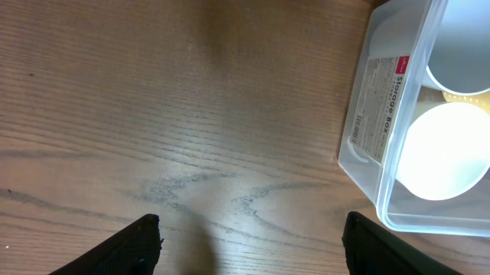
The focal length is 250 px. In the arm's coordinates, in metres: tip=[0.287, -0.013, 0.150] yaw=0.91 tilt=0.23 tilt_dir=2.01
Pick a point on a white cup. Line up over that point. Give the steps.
White cup: pixel (445, 159)
Where the gripper would land: (228, 131)
Error right in the image ≈ 0.158 m
Error up in the image ≈ -0.003 m
Image right, in the arm's axes = (cos(yaw), sin(yaw)) = (cos(0.91), sin(0.91)) = (0.614, 0.790)
Image up, in the arm's axes = (-sin(yaw), cos(yaw)) = (-0.790, 0.614)
Move = error right × image right + error up × image up = 0.158 × (0.614, 0.790) + (-0.003) × (-0.790, 0.614) = (0.099, 0.123) m
Target = tip + move = (0.287, -0.013) + (0.099, 0.123) = (0.386, 0.110) m
Length of the move = √(0.099² + 0.123²) = 0.158 m
Lined up before moving (within 0.02 m)? 0.158 ≥ 0.02, so no
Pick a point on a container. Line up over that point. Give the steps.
Container: pixel (406, 20)
Where the gripper would land: (228, 131)
Error right in the image ≈ 0.134 m
Error up in the image ≈ 0.099 m
Image right, in the arm's axes = (cos(yaw), sin(yaw)) = (cos(0.91), sin(0.91)) = (0.614, 0.790)
Image up, in the arm's axes = (-sin(yaw), cos(yaw)) = (-0.790, 0.614)
Move = error right × image right + error up × image up = 0.134 × (0.614, 0.790) + 0.099 × (-0.790, 0.614) = (0.004, 0.167) m
Target = tip + move = (0.287, -0.013) + (0.004, 0.167) = (0.291, 0.154) m
Length of the move = √(0.004² + 0.167²) = 0.167 m
Lined up before moving (within 0.02 m)? 0.167 ≥ 0.02, so no
